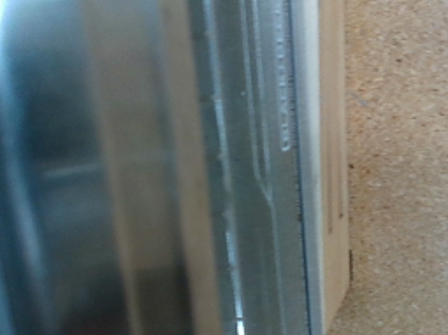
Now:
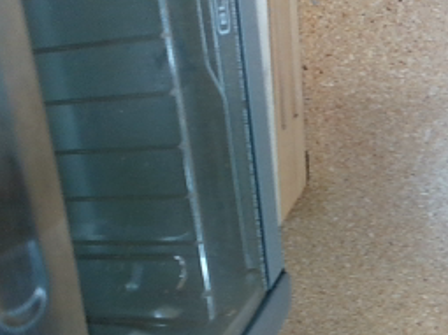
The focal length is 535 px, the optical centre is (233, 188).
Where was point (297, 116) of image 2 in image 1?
[343, 216]
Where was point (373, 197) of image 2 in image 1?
[421, 303]
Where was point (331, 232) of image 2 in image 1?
out of view
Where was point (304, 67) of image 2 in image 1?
[350, 164]
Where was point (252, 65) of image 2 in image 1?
[303, 174]
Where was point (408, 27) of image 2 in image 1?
out of view
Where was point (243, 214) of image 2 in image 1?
[288, 327]
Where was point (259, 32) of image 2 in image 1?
[311, 140]
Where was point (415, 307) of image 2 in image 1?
out of view
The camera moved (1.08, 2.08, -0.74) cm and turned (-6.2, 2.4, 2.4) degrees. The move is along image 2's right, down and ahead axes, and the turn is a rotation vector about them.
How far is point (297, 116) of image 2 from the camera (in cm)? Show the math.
Same point in image 1: (343, 216)
Lens distortion: small
Corrected for the turn = (343, 216) rotated by (6.2, -2.4, -2.4) degrees = (320, 154)
Disparity in y = 154 - 116 = 38 px
Pixels from centre = 154 - 188 = -34 px
Depth = (focal length * move down - pixels from centre * move ahead) / disparity = (535 * 2.08 - (-34) * (-0.74)) / 38 = (1112.8 - 25.16) / 38 = 1087.64 / 38 = 28.6 cm
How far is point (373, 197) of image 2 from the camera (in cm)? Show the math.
Same point in image 1: (421, 303)
Lens distortion: small
Corrected for the turn = (421, 303) rotated by (6.2, -2.4, -2.4) degrees = (397, 235)
Disparity in y = 235 - 197 = 38 px
Pixels from centre = 235 - 188 = 47 px
Depth = (focal length * move down - pixels from centre * move ahead) / disparity = (535 * 2.08 - 47 * (-0.74)) / 38 = (1112.8 - (-34.78)) / 38 = 1147.58 / 38 = 30.2 cm
